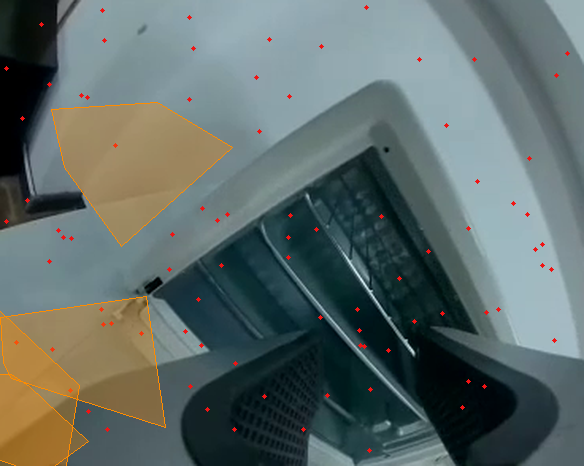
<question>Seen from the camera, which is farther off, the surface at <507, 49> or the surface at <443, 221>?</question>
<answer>The surface at <507, 49>.</answer>
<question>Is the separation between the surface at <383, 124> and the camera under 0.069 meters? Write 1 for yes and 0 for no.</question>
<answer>0</answer>
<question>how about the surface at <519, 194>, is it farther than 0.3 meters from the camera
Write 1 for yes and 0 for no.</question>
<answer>1</answer>
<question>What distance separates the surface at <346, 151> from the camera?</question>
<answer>Approximately 0.117 meters.</answer>
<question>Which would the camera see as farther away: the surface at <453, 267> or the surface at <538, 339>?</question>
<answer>The surface at <538, 339>.</answer>
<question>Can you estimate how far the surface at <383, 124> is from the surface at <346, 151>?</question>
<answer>Approximately 0.023 meters.</answer>
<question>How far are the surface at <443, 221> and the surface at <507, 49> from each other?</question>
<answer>Approximately 0.594 meters.</answer>
